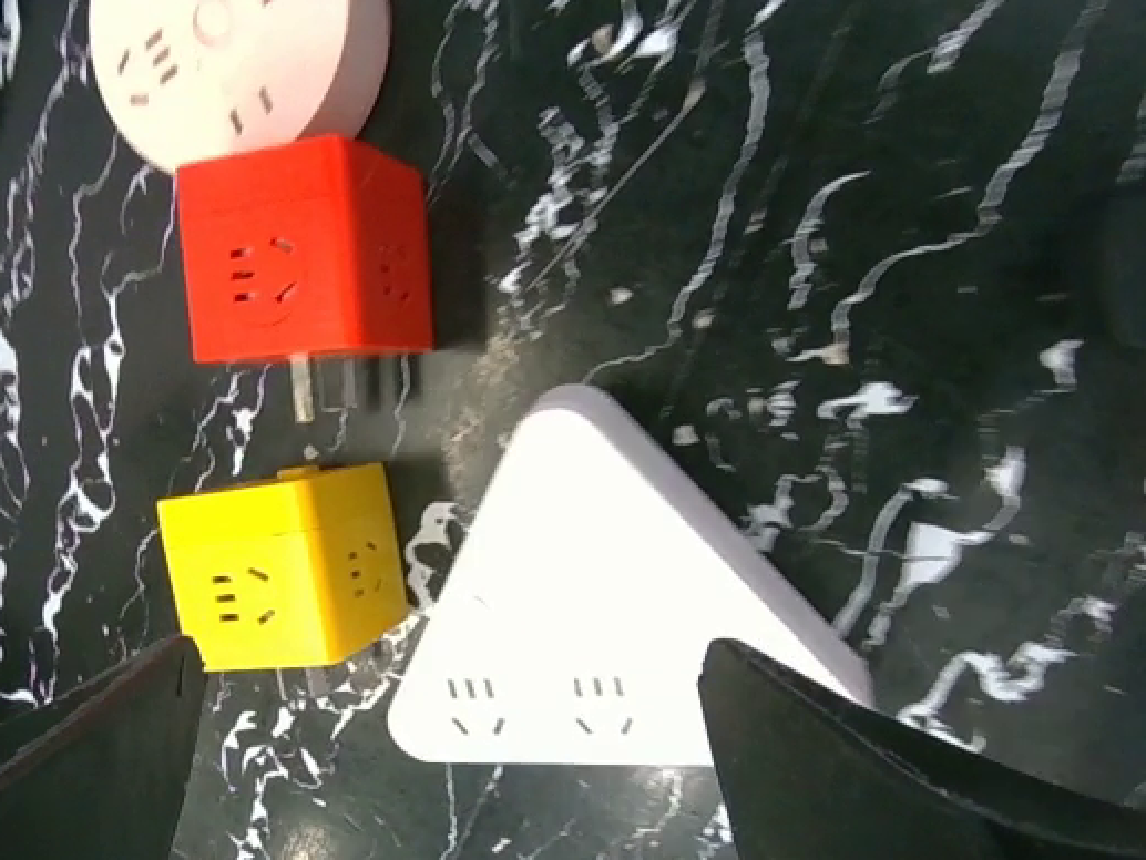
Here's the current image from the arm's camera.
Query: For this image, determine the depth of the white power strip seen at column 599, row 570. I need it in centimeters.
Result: Roughly 24.9 centimeters
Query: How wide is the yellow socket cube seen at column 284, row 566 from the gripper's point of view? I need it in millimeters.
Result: Roughly 76 millimeters
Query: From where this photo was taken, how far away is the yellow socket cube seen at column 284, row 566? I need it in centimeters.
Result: Roughly 26.7 centimeters
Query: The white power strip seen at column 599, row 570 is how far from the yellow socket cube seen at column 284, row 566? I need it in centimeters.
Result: Roughly 9.6 centimeters
